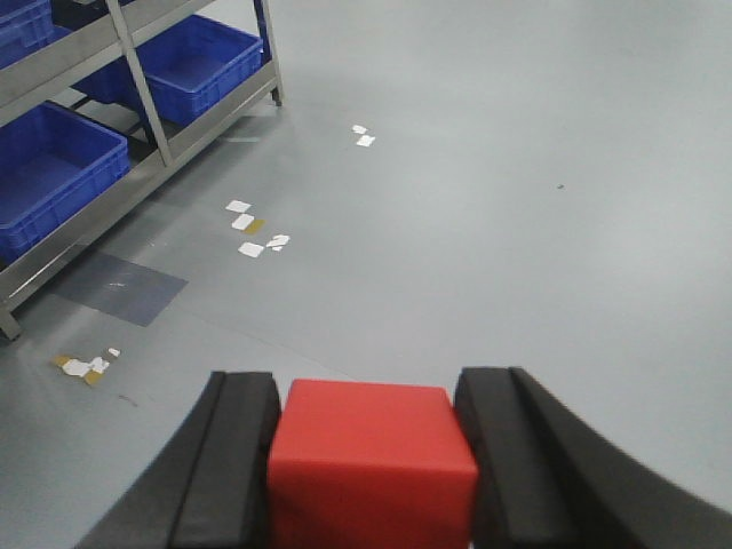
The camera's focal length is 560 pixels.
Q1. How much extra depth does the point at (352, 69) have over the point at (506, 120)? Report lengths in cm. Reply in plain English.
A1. Around 40 cm deeper.

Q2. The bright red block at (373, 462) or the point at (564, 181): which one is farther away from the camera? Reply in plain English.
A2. It's the point at (564, 181).

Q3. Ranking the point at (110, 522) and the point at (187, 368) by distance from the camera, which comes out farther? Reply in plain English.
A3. The point at (187, 368) is further away.

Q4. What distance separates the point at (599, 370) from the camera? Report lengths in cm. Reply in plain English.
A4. I'd estimate 122 cm.

